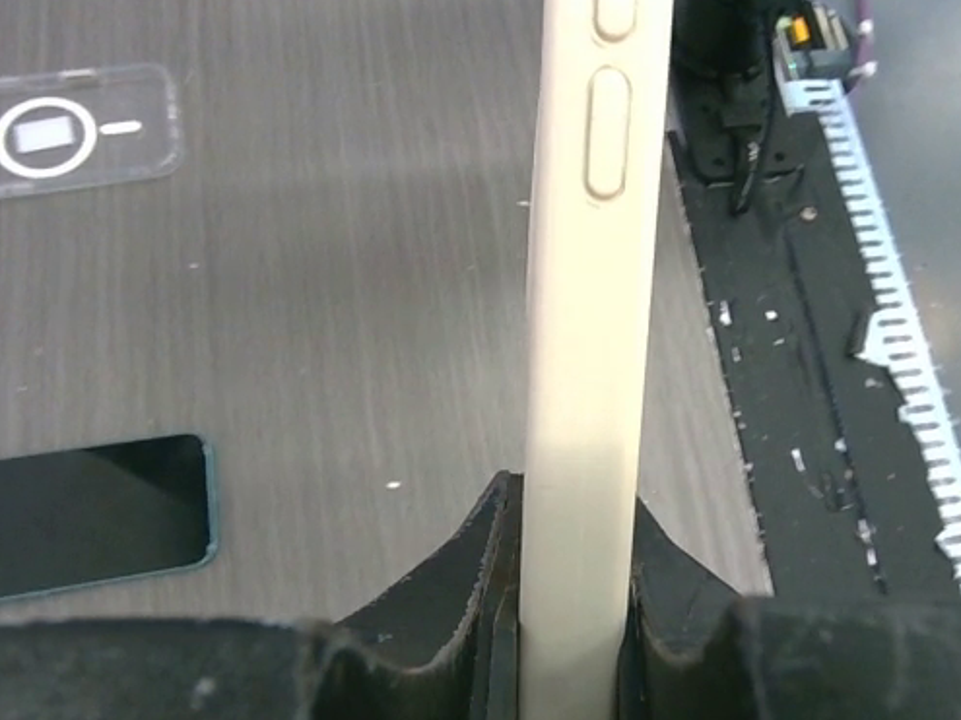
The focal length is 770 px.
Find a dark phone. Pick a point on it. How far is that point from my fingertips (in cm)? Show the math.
Where the fingertips would meet: pixel (563, 495), depth ≈ 14.9 cm
Dark phone: pixel (66, 519), depth ≈ 37.5 cm
Forward = object depth - fingertip depth = 37.5 - 14.9 = 22.6 cm
Right of the fingertips ≈ -25.2 cm
Down from the fingertips ≈ 4.0 cm
Straight-line distance = sqrt(forward^2 + right^2 + down^2) = sqrt(22.6^2 + (-25.2)^2 + 4.0^2) = 34.1 cm
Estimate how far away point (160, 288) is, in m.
0.42
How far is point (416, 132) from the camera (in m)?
0.47
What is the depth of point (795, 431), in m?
0.43
